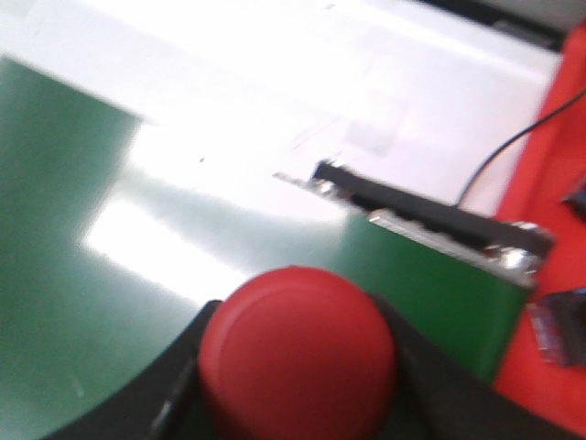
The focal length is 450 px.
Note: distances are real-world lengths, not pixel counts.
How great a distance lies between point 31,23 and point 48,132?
15.1cm

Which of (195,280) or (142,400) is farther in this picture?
(195,280)

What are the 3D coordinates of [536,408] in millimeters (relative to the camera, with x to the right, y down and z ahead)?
(132, 106, 243)

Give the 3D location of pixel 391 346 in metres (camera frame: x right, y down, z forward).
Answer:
(0.019, 0.026, 0.087)

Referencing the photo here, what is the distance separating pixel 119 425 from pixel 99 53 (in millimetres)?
304

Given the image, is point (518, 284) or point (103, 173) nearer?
point (518, 284)

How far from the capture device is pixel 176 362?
83 millimetres

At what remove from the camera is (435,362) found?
0.263 feet

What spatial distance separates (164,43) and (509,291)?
0.263 meters

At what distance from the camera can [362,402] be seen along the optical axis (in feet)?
0.258

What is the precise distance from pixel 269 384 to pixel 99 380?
14.3cm

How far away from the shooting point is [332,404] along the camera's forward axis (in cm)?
7.8

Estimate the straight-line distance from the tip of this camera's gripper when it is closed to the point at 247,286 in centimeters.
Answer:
3.4

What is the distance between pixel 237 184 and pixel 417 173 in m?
0.126

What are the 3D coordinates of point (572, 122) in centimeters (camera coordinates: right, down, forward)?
(17.5, -5.4, 28.2)

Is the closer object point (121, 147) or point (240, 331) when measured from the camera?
point (240, 331)

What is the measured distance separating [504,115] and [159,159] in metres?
0.213

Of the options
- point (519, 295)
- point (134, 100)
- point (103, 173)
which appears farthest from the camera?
point (134, 100)

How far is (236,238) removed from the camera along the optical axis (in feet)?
0.671

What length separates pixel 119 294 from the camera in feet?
0.661

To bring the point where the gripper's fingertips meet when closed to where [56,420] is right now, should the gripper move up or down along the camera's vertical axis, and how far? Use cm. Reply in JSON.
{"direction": "down", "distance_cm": 5.6}

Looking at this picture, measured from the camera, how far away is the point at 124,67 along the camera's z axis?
0.310m

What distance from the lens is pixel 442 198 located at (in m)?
0.277

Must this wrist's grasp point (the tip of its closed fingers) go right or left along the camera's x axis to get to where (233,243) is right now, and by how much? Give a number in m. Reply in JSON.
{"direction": "left", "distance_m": 0.028}

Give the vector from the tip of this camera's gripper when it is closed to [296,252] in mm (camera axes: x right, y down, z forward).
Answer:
(0, -13, 85)

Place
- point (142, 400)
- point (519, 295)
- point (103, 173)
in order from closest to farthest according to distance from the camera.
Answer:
point (142, 400)
point (519, 295)
point (103, 173)

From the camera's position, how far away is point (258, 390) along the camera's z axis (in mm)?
79
